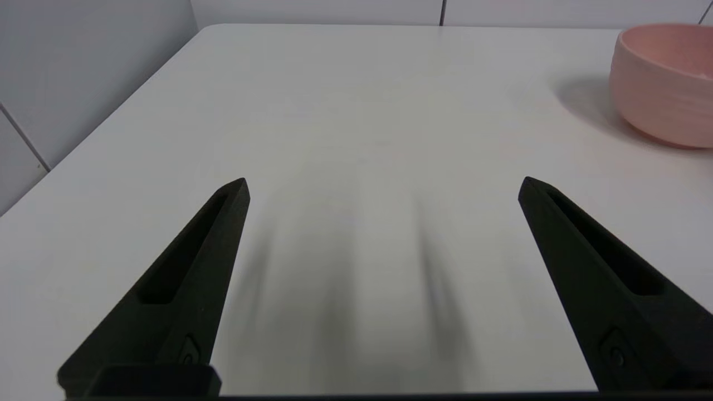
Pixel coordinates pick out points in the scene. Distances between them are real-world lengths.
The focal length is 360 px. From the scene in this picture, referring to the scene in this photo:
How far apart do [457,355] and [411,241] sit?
0.076 m

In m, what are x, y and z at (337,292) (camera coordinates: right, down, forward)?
(-0.014, 0.049, 0.202)

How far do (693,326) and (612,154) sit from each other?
0.951ft

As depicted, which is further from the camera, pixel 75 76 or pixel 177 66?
pixel 177 66

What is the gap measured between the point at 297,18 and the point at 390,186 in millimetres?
434

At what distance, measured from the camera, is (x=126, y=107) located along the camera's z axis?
365 mm

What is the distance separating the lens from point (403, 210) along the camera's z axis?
25.3cm

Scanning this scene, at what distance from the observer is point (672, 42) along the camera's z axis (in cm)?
33.9

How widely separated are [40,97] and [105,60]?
0.096 metres

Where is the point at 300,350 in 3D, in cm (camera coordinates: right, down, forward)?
(-3.0, 7.2, 17.8)

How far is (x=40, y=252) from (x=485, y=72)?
44.9cm

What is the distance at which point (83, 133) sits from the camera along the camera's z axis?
332 millimetres

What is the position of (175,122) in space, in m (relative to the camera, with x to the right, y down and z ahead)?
(-0.179, -0.080, 0.342)

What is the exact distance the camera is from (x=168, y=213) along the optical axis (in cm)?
24.9

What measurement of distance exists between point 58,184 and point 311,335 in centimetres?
24.1

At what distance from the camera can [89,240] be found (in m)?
0.231

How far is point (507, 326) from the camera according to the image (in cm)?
18.7

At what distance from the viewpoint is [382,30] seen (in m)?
0.552

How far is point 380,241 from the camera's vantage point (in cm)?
23.0

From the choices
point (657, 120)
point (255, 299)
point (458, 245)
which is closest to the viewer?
point (255, 299)

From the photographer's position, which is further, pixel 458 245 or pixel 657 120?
pixel 657 120

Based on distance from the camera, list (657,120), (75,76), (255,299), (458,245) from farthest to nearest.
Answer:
1. (75,76)
2. (657,120)
3. (458,245)
4. (255,299)

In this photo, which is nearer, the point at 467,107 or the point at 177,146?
the point at 177,146
